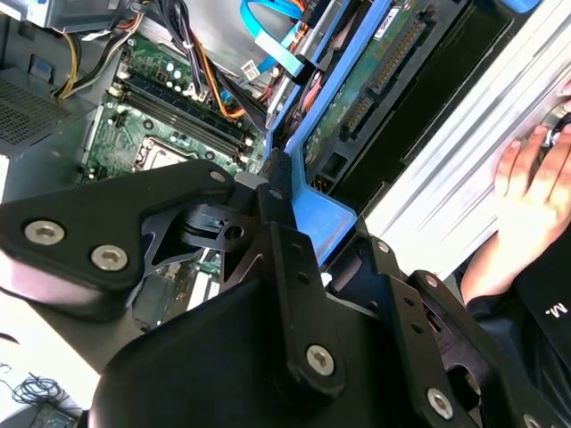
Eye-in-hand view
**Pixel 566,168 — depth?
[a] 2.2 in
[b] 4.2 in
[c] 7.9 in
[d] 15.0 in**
[d] 15.0 in

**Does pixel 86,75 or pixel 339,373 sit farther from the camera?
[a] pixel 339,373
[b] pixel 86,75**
[b] pixel 86,75

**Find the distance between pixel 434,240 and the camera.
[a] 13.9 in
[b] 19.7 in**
[b] 19.7 in

